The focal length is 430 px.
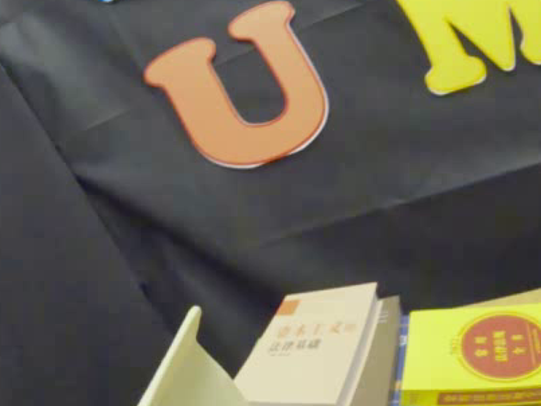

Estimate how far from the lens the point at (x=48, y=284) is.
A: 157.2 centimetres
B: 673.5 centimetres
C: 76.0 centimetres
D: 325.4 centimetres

C

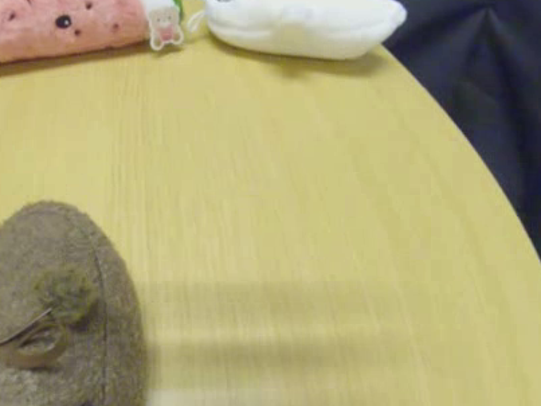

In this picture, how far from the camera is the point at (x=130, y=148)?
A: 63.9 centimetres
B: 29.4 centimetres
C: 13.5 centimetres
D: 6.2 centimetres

B

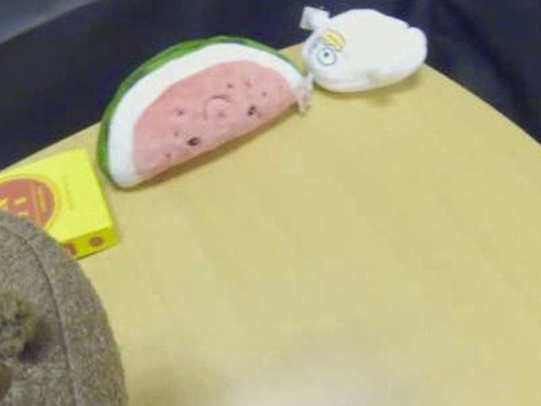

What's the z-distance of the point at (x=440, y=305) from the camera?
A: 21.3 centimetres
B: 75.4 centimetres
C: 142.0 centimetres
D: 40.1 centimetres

D

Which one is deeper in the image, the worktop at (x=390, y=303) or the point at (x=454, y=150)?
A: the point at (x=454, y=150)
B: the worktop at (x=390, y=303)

A

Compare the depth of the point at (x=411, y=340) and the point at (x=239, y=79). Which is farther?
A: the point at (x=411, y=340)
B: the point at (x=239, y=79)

B

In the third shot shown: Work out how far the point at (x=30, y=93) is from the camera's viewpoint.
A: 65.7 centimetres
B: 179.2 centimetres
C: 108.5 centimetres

A

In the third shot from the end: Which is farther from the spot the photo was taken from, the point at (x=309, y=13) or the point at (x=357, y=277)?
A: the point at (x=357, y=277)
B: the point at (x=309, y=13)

A

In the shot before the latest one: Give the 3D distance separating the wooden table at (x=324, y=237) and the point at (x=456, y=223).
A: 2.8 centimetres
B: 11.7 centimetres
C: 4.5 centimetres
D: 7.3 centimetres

B

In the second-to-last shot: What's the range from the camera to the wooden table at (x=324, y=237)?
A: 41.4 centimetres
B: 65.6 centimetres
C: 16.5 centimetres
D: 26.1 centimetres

D

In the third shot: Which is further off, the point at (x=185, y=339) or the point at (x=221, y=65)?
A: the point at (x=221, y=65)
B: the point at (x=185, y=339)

A

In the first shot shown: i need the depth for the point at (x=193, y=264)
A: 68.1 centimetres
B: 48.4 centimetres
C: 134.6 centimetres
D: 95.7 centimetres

D

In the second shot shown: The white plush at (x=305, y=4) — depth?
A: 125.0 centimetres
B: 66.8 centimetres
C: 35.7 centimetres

C

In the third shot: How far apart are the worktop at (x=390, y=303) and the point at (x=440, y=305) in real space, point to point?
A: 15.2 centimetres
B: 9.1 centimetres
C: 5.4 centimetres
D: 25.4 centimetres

C

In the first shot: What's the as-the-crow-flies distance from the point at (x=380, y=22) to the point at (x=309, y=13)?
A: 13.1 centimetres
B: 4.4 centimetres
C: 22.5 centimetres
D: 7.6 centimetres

A

